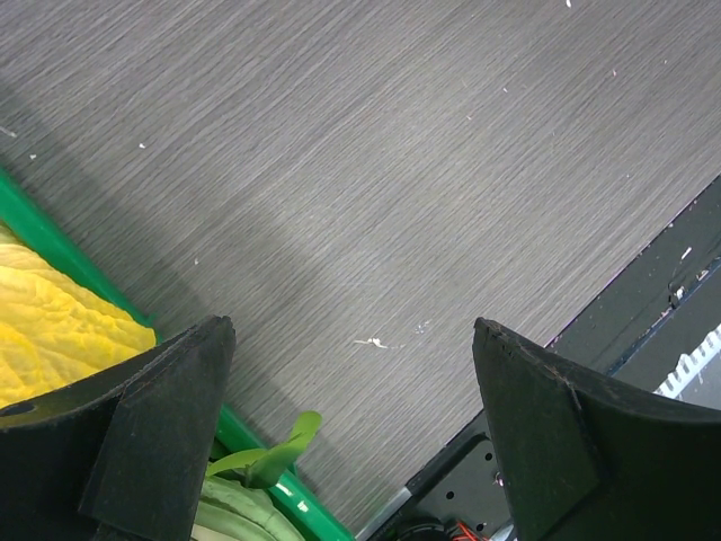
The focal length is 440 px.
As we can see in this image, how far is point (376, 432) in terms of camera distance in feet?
1.026

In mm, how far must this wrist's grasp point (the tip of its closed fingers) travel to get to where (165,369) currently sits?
66

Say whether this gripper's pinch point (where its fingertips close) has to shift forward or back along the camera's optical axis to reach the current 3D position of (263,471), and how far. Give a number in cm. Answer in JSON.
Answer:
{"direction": "forward", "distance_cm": 7.3}

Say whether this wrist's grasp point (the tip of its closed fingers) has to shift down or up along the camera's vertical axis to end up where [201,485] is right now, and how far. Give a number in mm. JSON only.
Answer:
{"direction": "down", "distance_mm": 40}

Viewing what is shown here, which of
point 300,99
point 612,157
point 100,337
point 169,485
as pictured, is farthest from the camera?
point 612,157

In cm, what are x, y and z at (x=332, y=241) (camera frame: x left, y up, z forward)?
(1.9, 2.0, 28.9)

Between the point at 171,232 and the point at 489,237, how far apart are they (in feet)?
0.699

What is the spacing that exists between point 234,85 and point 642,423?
0.878ft

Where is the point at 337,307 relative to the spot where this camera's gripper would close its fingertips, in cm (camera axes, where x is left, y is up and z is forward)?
(1.3, -0.5, 14.6)

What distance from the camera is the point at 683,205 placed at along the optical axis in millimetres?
362

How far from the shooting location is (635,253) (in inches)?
13.97

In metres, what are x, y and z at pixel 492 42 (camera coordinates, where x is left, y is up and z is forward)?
(-0.091, 0.159, 0.303)

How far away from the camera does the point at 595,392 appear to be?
8.3 centimetres

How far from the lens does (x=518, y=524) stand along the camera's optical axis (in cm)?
10.9

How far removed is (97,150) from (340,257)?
15.5cm

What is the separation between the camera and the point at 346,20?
0.276m

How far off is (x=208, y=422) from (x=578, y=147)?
1.054ft

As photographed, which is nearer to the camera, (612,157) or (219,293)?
(219,293)

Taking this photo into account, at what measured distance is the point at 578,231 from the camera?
1.110ft

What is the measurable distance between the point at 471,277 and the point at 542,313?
0.225 ft

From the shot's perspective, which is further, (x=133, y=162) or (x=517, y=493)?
(x=133, y=162)

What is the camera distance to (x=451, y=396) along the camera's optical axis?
0.325 m

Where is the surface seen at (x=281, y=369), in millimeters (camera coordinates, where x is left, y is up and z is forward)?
(53, -63, 290)

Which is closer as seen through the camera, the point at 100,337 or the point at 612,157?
the point at 100,337

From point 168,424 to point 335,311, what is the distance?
199mm

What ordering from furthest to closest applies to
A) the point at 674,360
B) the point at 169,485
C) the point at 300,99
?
1. the point at 674,360
2. the point at 300,99
3. the point at 169,485

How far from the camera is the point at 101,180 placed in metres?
0.250
